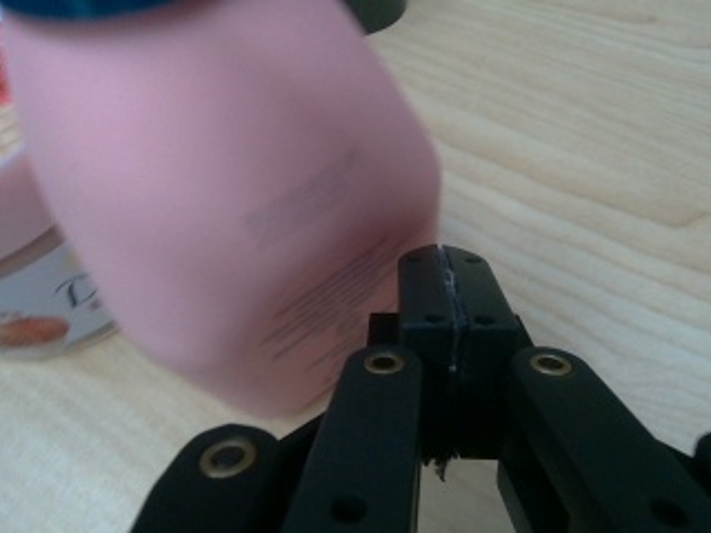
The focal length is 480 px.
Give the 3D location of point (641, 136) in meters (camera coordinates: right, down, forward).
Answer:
(0.111, -0.051, 0.180)

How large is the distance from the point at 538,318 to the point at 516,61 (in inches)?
4.75

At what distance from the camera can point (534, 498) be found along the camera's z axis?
0.224 feet

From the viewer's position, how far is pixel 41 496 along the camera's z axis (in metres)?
0.140

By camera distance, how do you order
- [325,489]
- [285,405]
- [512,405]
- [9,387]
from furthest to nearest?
1. [9,387]
2. [285,405]
3. [512,405]
4. [325,489]

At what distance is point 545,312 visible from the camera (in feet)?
0.492

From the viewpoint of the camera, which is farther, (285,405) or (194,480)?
(285,405)

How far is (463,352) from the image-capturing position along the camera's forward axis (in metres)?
0.079

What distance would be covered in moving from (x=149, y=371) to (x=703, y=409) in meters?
0.166

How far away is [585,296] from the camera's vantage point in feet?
0.495

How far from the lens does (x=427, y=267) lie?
0.317 feet

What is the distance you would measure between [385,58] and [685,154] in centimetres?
12.8

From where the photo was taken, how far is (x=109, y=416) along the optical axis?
0.488 feet

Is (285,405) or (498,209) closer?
(285,405)

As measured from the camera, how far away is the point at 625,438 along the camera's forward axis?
56 mm

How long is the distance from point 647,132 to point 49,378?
0.749 feet

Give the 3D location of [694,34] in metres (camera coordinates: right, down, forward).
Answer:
(0.152, -0.104, 0.204)

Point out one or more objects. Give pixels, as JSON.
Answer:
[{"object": "pink bottle", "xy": [243, 209]}]
